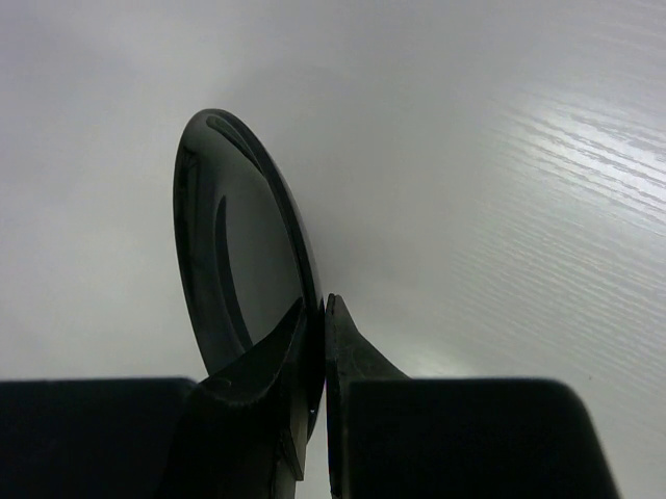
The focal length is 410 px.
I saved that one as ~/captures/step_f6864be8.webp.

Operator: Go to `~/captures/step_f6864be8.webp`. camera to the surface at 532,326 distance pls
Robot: 19.7 cm
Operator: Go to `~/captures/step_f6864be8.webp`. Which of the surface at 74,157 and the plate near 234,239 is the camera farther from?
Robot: the surface at 74,157
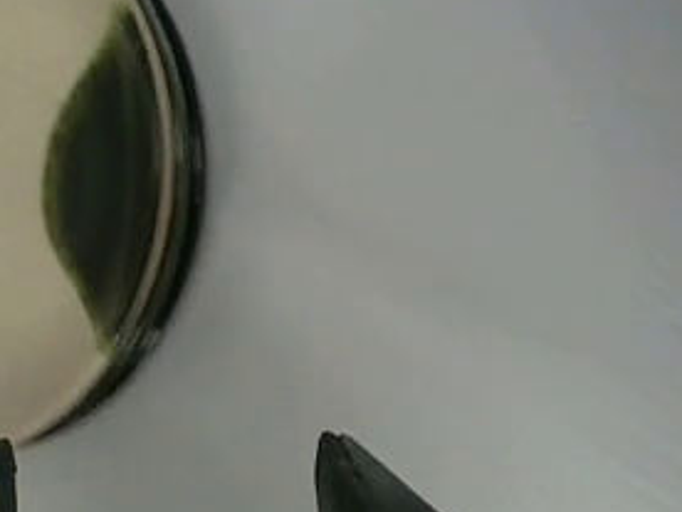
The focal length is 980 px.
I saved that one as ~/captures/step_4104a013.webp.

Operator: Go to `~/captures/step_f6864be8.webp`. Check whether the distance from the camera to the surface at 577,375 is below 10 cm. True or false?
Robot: false
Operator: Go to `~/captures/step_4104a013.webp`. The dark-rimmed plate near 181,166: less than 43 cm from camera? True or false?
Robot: true
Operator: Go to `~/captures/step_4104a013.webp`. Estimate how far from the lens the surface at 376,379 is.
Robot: 23.5 cm
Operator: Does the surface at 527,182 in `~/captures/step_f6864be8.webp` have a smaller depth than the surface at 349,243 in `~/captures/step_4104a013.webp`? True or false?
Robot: true
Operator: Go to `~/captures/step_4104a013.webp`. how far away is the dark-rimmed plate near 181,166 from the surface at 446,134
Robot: 6.3 cm
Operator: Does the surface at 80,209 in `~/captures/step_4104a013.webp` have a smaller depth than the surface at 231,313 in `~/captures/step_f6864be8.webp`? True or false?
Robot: false
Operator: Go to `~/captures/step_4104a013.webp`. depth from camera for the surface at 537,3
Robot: 22.5 cm
